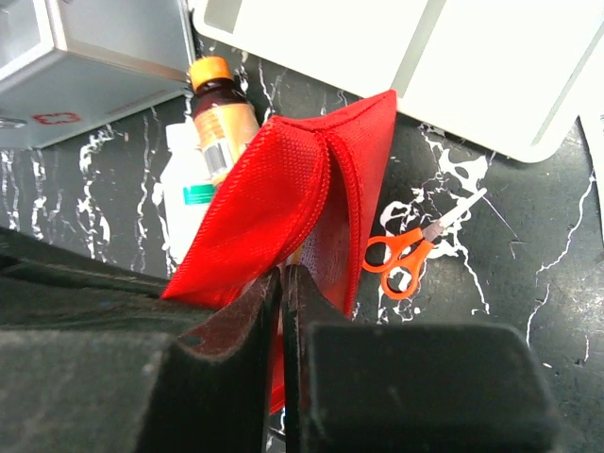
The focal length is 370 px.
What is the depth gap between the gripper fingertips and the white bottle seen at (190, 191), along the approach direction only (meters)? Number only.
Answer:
0.112
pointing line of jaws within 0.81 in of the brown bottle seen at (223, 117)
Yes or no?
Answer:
No.
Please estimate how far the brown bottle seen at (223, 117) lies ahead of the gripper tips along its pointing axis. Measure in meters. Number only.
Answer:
0.133
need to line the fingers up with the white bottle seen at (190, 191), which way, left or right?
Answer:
left
